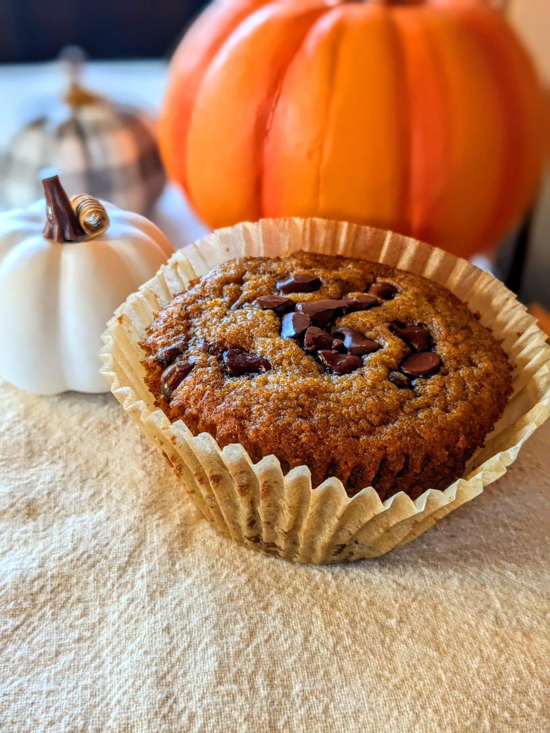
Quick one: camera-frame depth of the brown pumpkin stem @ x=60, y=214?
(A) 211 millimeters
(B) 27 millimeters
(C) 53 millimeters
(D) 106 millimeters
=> (A) 211 millimeters
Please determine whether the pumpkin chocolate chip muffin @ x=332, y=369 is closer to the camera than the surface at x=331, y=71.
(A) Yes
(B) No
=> (A) Yes
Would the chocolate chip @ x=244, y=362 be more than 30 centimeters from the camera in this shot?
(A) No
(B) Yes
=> (A) No
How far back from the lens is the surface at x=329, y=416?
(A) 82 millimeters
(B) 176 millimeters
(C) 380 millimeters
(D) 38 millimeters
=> (B) 176 millimeters
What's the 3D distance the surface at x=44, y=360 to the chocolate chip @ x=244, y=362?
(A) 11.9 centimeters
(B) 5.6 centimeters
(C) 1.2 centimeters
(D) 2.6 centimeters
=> (B) 5.6 centimeters
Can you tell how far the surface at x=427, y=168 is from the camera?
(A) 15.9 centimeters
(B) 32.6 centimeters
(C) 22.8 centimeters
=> (C) 22.8 centimeters
